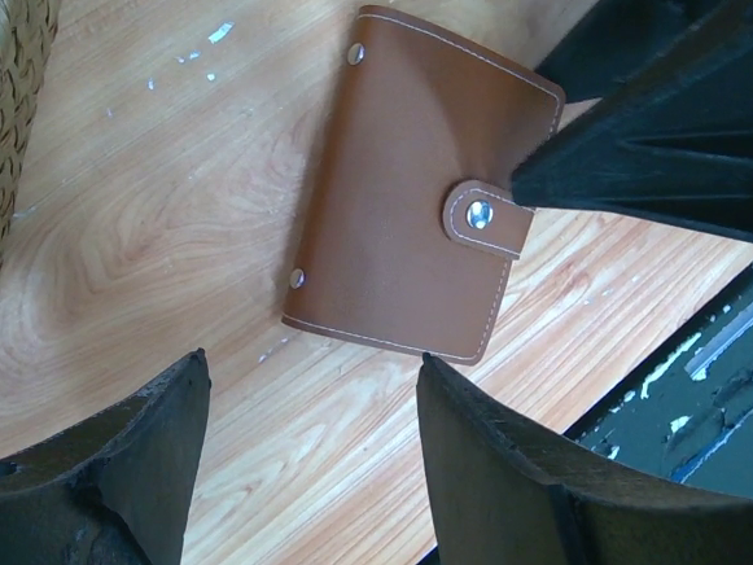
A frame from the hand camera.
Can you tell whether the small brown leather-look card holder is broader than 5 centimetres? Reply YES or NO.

YES

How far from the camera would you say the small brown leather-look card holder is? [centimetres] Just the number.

18.4

